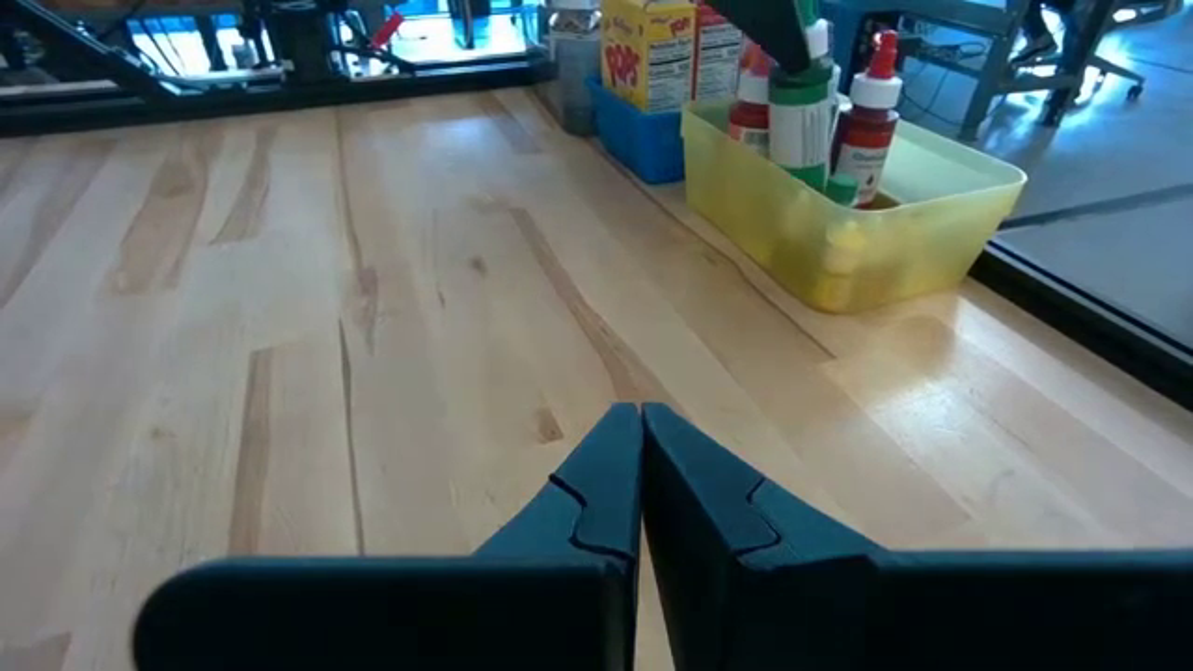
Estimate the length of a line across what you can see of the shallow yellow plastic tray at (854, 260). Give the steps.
Real span ≈ 18.4 cm
Opposite edges: (689, 198), (993, 229)
Span in the image = √((993 - 689)² + (229 - 198)²) = 306 px
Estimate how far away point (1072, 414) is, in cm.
27.4
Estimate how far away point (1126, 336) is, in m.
0.298
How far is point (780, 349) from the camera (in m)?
0.311
